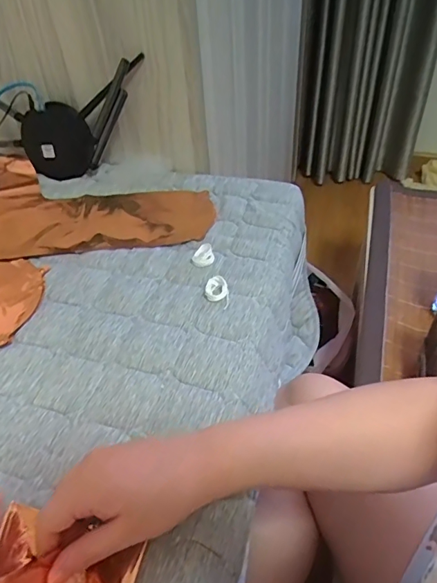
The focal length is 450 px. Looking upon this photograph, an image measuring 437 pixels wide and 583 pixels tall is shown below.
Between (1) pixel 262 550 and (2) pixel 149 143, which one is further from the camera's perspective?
(2) pixel 149 143

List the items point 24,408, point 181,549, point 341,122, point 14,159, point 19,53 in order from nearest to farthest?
1. point 181,549
2. point 24,408
3. point 19,53
4. point 14,159
5. point 341,122

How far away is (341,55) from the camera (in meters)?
1.359

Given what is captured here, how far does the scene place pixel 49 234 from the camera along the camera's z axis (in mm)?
615

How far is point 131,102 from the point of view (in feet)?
2.164

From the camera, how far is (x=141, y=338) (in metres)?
0.481

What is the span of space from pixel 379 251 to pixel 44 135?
28.86 inches

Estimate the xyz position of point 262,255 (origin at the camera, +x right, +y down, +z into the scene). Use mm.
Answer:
(55, -46, 562)

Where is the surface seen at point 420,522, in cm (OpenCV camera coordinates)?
(23.5, 26.8, 52.0)

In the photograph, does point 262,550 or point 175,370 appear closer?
point 175,370

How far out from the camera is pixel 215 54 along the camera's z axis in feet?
2.197

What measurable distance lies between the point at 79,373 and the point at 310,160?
60.64 inches

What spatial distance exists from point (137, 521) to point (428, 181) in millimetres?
2124

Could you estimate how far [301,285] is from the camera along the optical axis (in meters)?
0.769

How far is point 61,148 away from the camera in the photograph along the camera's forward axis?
2.246 ft

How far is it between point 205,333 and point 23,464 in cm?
21.3

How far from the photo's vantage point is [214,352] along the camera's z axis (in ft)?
1.534

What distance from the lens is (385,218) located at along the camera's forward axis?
1.105 m

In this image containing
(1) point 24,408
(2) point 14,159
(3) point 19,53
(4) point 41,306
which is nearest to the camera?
(1) point 24,408

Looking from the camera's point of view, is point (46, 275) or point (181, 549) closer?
point (181, 549)

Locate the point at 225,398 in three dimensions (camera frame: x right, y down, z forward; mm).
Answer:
(6, 104, 435)

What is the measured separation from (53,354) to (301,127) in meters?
1.394

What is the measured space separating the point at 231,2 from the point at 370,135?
101.2 cm
